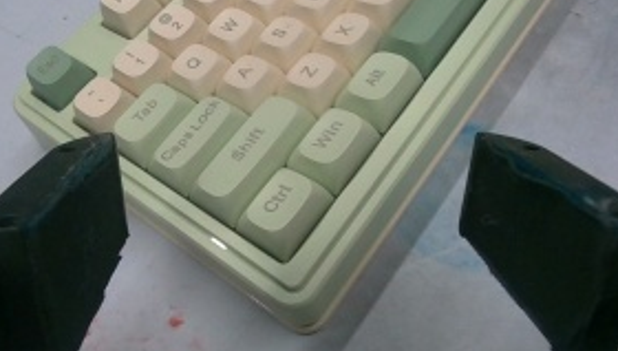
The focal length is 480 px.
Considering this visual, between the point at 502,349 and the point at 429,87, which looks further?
the point at 429,87

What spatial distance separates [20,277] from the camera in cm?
6.8

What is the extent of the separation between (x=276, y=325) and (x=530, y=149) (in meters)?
0.08

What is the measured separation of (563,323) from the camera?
3.25 inches

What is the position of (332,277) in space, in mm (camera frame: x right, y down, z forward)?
(6, 27, 125)

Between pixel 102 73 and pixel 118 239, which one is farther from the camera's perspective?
pixel 102 73

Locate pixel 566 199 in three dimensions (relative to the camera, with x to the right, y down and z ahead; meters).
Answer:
(0.042, 0.004, 0.081)

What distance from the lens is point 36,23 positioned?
25.0 cm

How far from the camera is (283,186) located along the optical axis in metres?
0.13

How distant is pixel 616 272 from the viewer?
7.6 centimetres

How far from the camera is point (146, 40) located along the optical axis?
174 mm

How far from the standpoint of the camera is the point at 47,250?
7.2 cm

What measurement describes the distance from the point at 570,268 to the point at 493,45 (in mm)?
91

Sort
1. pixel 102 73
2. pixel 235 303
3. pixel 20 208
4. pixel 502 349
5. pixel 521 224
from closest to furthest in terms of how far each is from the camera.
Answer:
pixel 20 208
pixel 521 224
pixel 502 349
pixel 235 303
pixel 102 73

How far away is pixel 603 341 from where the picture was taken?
0.264ft

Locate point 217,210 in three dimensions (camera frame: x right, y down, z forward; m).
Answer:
(-0.026, 0.010, 0.132)

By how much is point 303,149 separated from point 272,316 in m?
0.05

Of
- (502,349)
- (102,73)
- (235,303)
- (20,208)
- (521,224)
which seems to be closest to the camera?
(20,208)

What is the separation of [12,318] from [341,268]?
0.260 ft

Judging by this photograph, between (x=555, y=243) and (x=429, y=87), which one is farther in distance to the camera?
(x=429, y=87)

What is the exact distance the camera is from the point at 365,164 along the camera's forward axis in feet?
0.45

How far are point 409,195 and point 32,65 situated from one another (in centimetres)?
13.7
